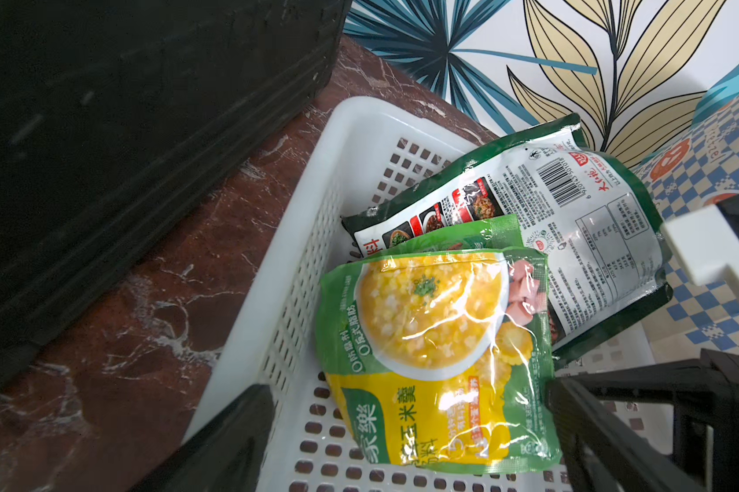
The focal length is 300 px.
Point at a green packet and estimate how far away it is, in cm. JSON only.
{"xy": [434, 337], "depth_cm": 17.4}
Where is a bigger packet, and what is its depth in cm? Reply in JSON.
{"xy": [581, 203], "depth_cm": 21.1}
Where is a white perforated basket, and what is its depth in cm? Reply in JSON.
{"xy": [379, 150], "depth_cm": 23.5}
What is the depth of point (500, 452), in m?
0.16
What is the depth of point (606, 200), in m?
0.21
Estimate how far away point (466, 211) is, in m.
0.23
